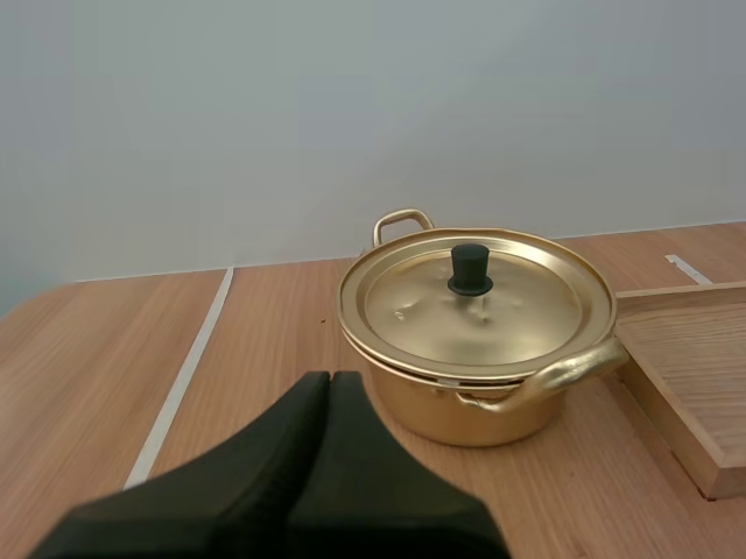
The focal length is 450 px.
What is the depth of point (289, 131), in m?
0.427
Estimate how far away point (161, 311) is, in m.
0.434
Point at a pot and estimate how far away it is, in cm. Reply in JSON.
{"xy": [457, 408], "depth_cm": 24.2}
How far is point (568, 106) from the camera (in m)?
0.428
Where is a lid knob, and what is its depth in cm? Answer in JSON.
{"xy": [469, 268], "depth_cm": 27.1}
